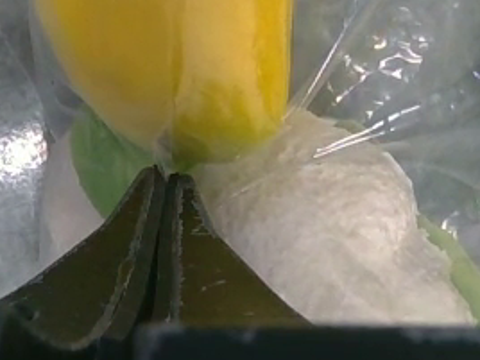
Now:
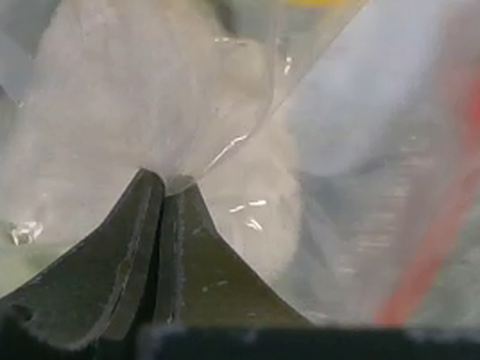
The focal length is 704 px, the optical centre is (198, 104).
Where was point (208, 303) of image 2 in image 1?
on the gripper
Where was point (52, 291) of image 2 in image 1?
on the gripper
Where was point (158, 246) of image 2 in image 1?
on the gripper
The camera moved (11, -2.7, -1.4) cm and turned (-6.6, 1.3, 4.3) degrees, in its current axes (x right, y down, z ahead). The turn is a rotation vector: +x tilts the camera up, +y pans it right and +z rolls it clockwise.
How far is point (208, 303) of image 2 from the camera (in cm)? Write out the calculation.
Match in image 1: it moves with the camera, so can't triangulate
Depth ≈ 8.1 cm
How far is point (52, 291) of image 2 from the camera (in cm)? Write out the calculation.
Match in image 1: it moves with the camera, so can't triangulate
Depth ≈ 8.4 cm
